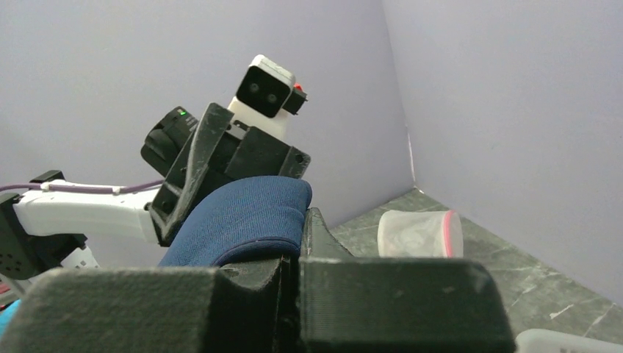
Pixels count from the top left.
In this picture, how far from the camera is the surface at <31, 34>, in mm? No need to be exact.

Approximately 603 mm

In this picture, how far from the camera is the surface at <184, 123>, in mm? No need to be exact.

Approximately 336 mm

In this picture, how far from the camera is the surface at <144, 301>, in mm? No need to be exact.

Approximately 31 mm

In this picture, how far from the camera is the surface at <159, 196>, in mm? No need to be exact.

Approximately 248 mm

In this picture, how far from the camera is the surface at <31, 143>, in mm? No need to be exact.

Approximately 650 mm

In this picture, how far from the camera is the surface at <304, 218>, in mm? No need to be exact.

Approximately 126 mm

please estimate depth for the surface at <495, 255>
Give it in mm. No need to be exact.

Approximately 679 mm

